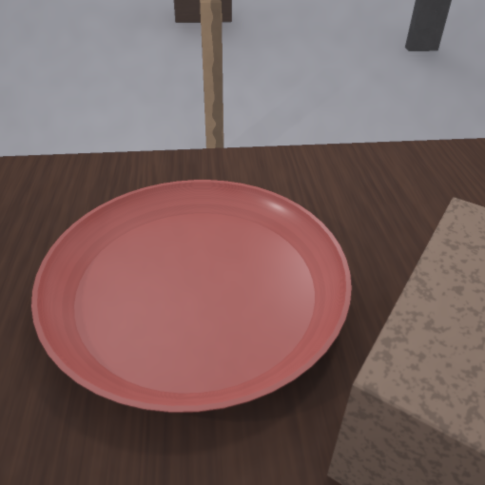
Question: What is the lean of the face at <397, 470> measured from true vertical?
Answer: 0 deg

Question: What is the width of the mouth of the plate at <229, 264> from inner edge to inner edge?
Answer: 0.167 metres

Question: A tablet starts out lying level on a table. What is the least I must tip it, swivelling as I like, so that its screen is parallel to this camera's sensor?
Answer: 48 deg

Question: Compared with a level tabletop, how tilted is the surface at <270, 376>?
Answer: 39 deg

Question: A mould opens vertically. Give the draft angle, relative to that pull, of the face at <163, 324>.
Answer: 90 deg

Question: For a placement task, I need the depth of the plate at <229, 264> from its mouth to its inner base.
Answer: 0.016 metres

